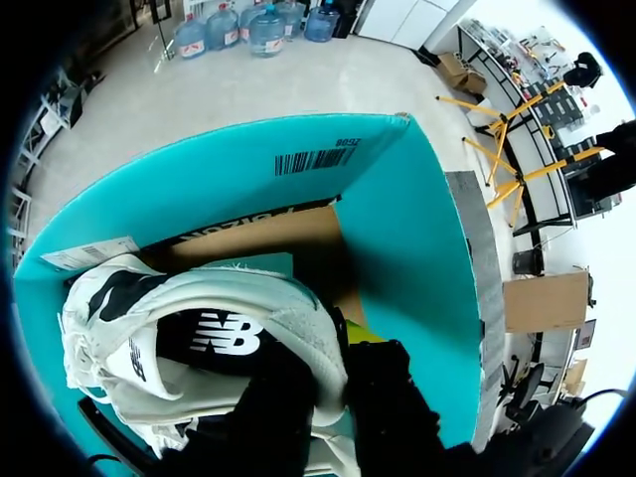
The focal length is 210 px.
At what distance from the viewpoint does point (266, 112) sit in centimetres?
102.4

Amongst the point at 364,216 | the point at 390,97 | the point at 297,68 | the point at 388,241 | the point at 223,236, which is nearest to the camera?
the point at 388,241

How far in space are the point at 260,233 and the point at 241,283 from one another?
5.14 inches

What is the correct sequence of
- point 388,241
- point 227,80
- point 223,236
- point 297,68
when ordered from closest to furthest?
point 388,241, point 223,236, point 227,80, point 297,68

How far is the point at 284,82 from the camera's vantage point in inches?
42.67

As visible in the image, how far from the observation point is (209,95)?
94.0 cm

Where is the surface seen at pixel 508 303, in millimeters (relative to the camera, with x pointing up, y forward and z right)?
(-503, 1261, 1493)

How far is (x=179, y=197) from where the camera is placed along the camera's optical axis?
0.294 ft

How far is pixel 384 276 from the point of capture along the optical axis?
158 mm

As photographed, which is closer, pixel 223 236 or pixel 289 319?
pixel 289 319

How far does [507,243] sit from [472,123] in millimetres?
1278

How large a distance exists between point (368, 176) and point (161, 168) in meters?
0.123

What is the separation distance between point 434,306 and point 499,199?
4.852 ft

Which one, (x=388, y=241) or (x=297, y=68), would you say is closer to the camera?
(x=388, y=241)

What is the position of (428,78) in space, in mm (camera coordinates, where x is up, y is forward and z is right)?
(1762, 1507, 1012)

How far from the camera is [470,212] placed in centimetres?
29.8

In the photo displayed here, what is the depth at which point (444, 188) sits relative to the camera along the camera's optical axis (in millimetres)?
81

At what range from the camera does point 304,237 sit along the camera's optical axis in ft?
0.695

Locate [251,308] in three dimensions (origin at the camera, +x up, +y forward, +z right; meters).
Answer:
(-0.025, 0.074, -0.031)

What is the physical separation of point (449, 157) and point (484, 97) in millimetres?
1566

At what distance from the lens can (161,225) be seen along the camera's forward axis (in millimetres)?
112

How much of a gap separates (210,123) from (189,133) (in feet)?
0.465

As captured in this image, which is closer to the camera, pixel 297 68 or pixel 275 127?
pixel 275 127
